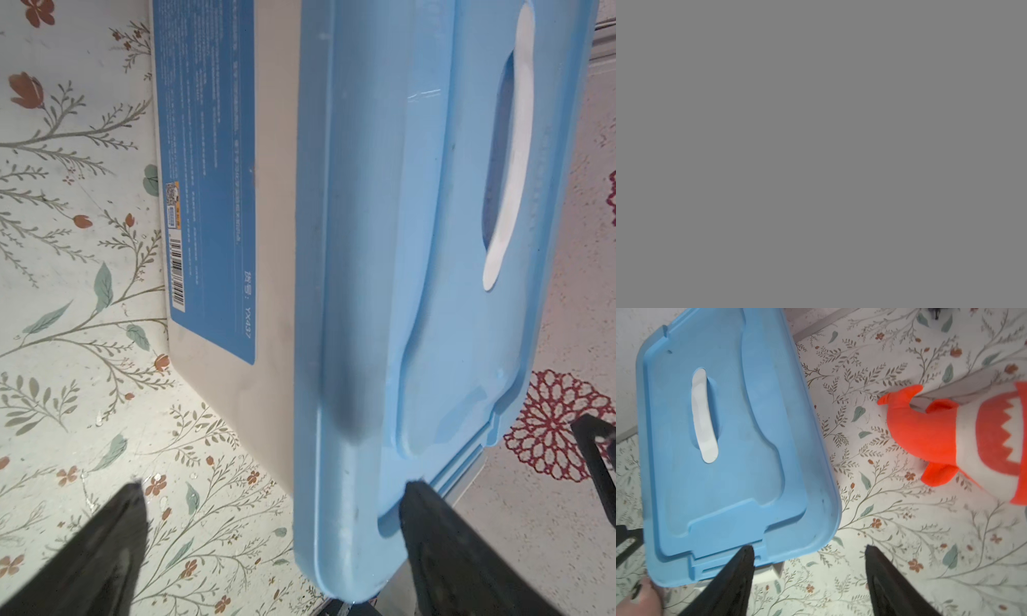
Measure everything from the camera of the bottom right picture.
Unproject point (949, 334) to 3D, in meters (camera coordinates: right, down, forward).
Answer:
(0.212, -0.200, 0.297)

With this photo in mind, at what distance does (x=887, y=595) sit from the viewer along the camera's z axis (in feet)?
0.237

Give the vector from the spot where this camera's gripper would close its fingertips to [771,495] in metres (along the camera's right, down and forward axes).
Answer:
(-0.038, -0.019, 0.061)

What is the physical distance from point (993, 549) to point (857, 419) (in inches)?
10.31

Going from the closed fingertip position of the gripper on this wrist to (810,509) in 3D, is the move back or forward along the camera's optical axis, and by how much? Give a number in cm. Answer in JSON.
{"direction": "forward", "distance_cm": 4.9}

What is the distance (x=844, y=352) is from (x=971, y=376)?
0.704 ft

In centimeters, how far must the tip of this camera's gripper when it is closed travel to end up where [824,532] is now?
4.6

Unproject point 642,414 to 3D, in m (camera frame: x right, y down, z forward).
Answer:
(-0.252, -0.063, 0.223)

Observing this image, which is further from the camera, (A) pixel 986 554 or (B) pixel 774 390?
(A) pixel 986 554

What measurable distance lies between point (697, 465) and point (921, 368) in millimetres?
367

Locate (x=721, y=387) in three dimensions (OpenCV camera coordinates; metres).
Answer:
(-0.115, -0.080, 0.188)

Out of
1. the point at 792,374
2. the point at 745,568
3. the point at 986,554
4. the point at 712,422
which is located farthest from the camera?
the point at 986,554

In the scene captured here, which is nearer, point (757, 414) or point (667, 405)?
point (757, 414)

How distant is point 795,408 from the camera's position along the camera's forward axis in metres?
0.157

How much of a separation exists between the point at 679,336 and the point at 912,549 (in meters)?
0.444

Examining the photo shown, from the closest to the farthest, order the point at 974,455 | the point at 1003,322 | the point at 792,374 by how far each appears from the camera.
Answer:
the point at 792,374
the point at 974,455
the point at 1003,322

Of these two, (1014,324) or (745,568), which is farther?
(1014,324)

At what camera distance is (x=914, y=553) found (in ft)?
0.912

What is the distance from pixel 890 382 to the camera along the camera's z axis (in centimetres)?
31.4

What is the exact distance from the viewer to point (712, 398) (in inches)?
7.47

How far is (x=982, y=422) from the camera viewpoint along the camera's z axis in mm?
199

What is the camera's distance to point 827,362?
353 mm

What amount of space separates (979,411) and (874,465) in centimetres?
14.6

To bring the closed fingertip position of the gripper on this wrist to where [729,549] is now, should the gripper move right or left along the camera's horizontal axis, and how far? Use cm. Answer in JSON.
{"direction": "left", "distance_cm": 8.3}

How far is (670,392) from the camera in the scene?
0.699 feet

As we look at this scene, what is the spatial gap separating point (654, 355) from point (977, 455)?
1.450 ft

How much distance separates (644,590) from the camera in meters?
0.365
